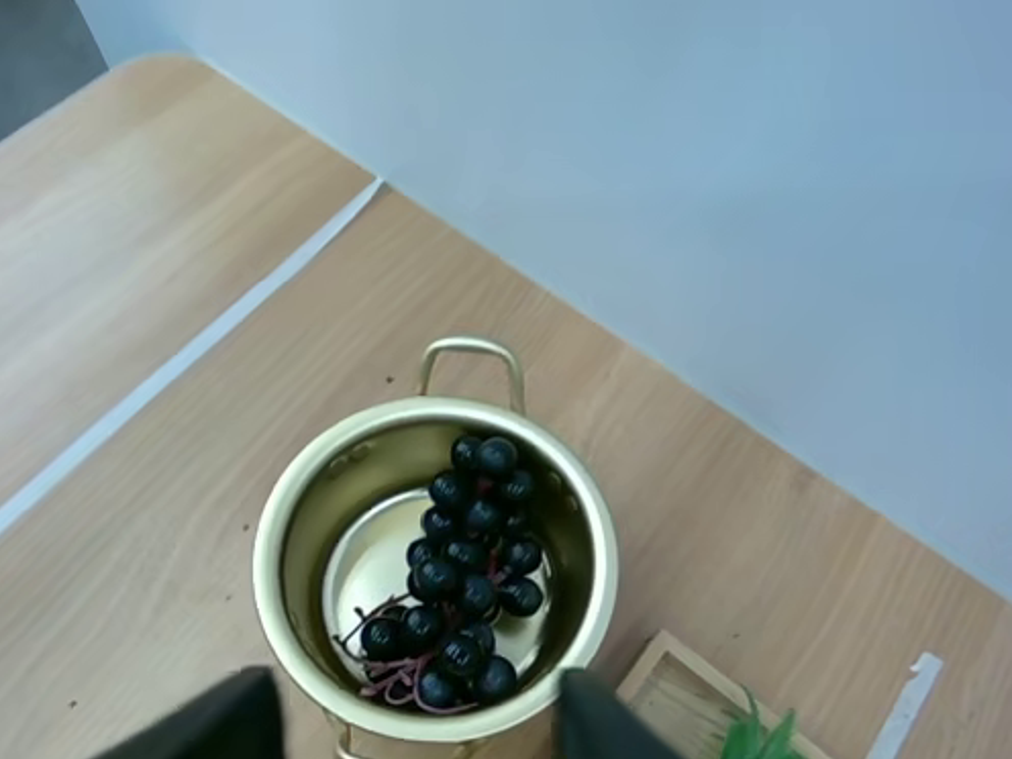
Pulling the wooden tray at (676, 692) toward the side edge of the photo it's closest to: left or right?
=> right
With the gripper at the image centre, which of its sides is more likely to bump the pot at (335, 529), left or right?
=> left
Scanning sideways across the image, starting from which edge, left or right, would the pot at (335, 529) turn up sooner?
=> left
When adding a border on one side to centre the wooden tray at (676, 692), which side gets the border, left or right?
=> right
